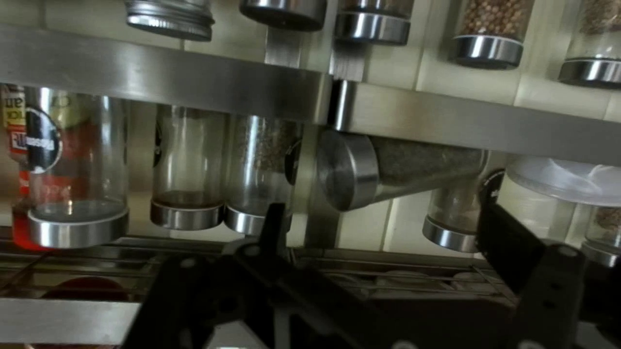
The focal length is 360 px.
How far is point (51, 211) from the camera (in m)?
0.171
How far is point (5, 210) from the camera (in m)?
0.234
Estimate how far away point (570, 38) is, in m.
0.268
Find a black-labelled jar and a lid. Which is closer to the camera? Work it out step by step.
Black-labelled jar: at (188, 201), depth ~ 21.0 cm
Lid: at (348, 170), depth ~ 18.0 cm
Depths: 18.0 < 21.0
Answer: lid
